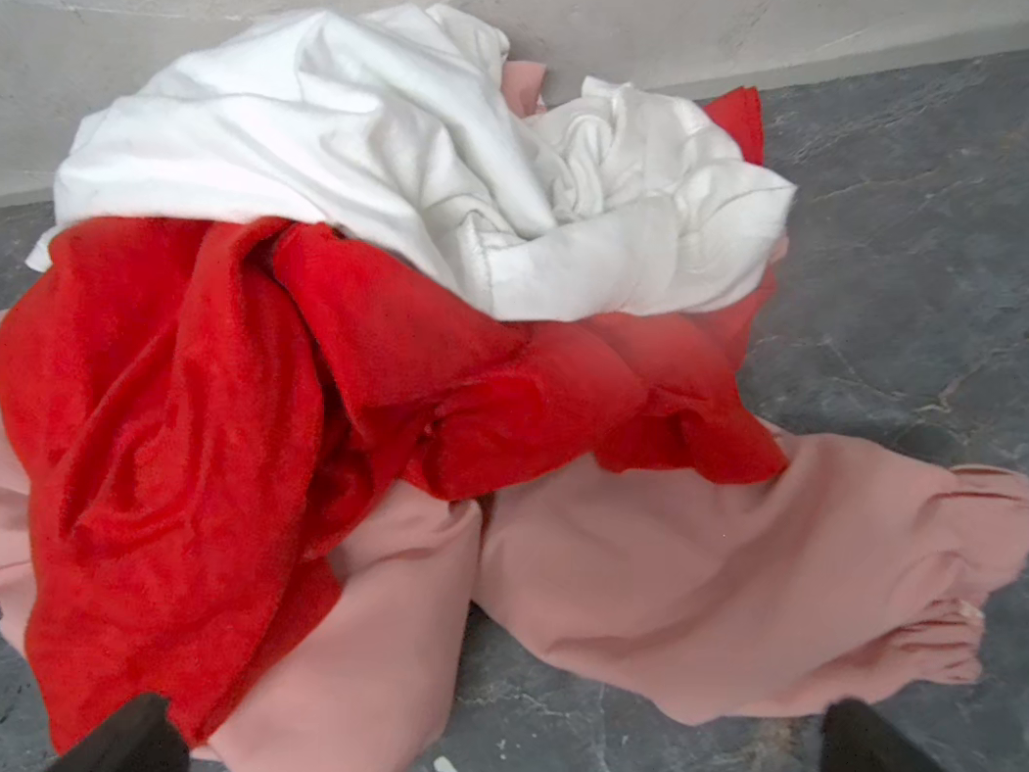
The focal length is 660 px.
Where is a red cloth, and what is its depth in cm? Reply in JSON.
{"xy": [229, 371], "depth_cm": 19.9}
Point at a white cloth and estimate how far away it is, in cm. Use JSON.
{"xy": [261, 151], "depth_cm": 22.6}
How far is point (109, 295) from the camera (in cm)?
23.4
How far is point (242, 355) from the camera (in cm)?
20.0
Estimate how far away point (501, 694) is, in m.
0.25
